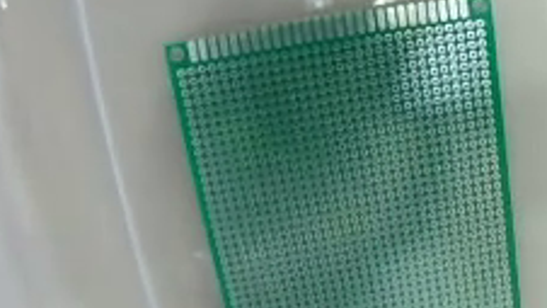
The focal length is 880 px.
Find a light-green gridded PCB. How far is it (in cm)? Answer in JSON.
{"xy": [349, 219], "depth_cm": 23.0}
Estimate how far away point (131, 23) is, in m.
0.206
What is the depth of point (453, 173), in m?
0.230
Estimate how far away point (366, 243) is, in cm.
23.3
